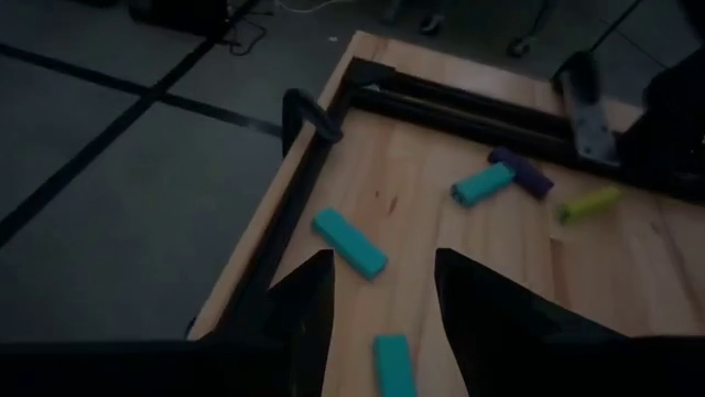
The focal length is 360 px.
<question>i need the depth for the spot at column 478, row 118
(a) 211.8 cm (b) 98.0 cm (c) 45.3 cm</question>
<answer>c</answer>
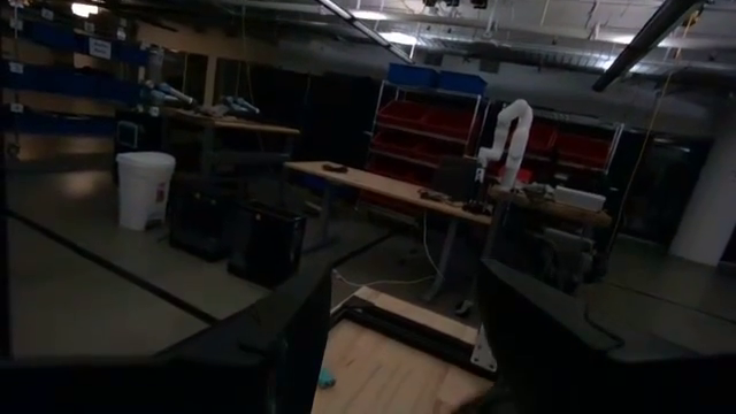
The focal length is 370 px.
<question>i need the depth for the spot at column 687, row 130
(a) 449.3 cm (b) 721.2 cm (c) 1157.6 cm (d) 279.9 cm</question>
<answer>a</answer>
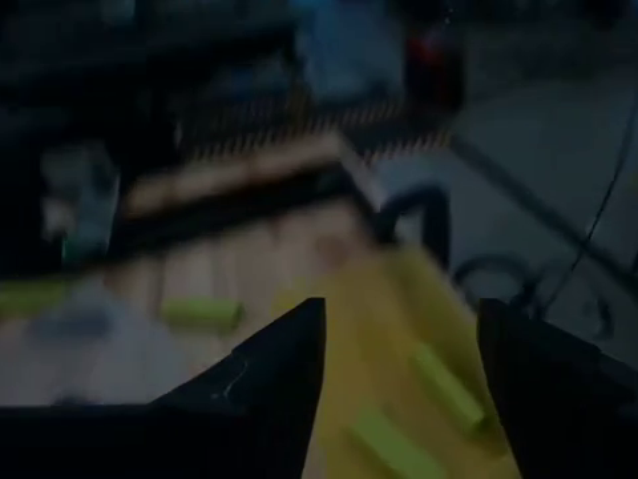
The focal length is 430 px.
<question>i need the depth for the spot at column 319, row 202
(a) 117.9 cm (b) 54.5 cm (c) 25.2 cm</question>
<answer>b</answer>
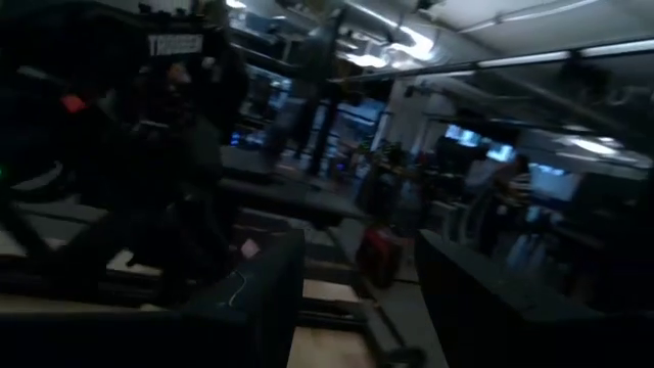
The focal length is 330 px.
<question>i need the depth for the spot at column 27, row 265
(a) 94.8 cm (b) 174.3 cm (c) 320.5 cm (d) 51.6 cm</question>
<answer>d</answer>
